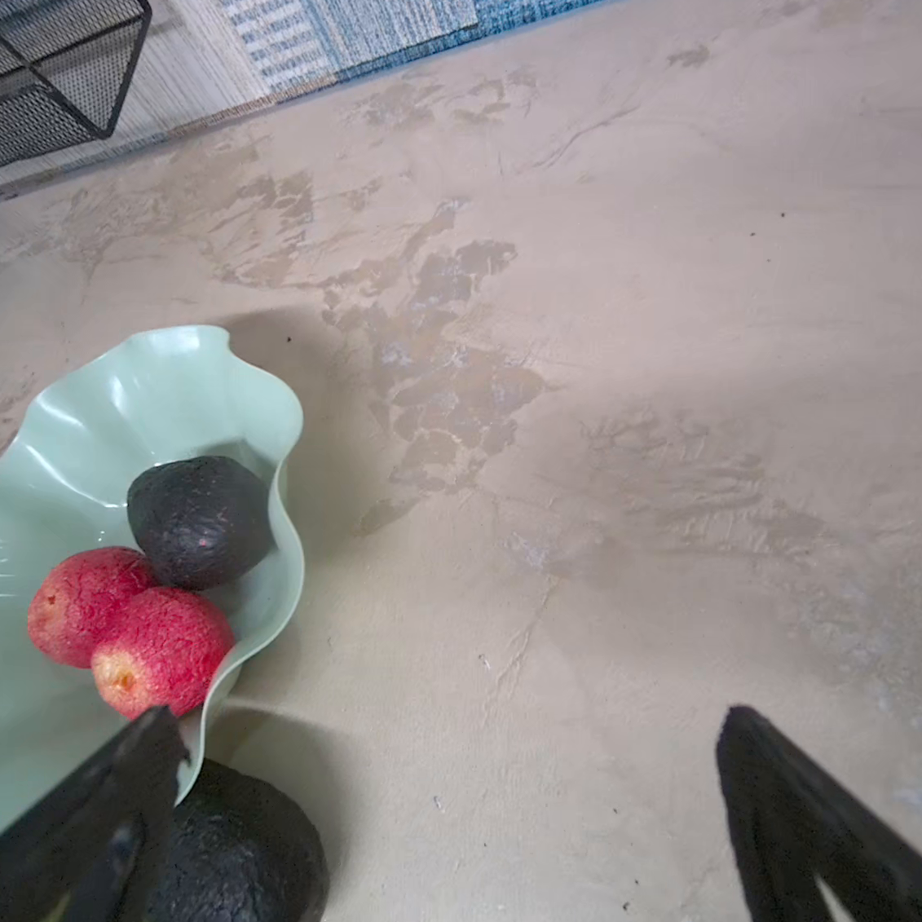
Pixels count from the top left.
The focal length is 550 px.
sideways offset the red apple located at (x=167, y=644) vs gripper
left: 12.0 centimetres
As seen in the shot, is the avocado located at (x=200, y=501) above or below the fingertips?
above
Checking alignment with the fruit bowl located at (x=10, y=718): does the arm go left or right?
left
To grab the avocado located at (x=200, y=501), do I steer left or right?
left
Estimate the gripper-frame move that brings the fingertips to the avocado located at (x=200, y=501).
left: 11.3 centimetres, down: 5.4 centimetres and forward: 15.4 centimetres
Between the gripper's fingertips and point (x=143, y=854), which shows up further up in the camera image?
the gripper's fingertips
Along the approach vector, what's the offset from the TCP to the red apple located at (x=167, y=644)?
11.4 centimetres
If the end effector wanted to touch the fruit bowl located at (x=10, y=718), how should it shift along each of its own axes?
left: 21.2 centimetres, down: 15.0 centimetres and forward: 12.2 centimetres
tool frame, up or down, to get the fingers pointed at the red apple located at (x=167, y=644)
down
